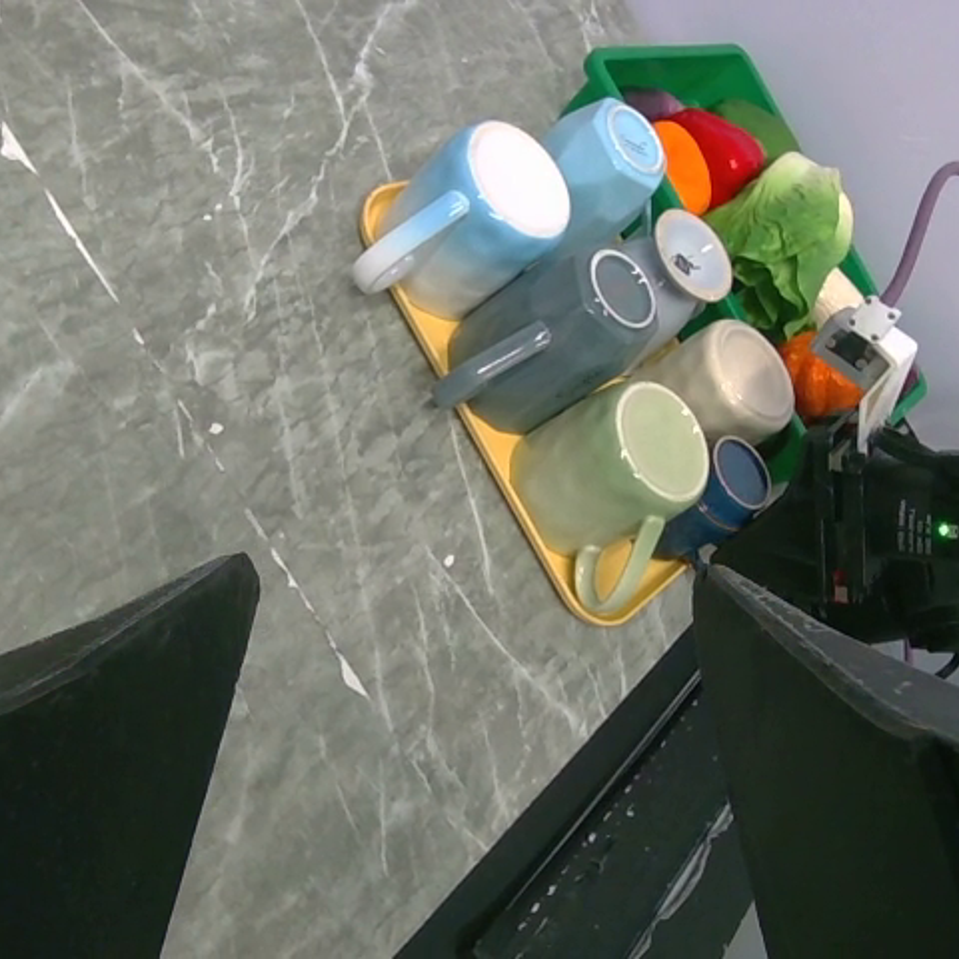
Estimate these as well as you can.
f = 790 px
The grey-blue mug at (x=572, y=320) and the yellow board at (x=434, y=330) differ in distance from the gripper's fingertips, and the farther object is the yellow board.
Relative to the dark blue mug at (x=736, y=490), the grey-blue mug at (x=572, y=320) is on the left in the image.
Sliding the yellow board at (x=434, y=330) over to the dark blue mug at (x=736, y=490) would move it in the image in this vertical direction: down.
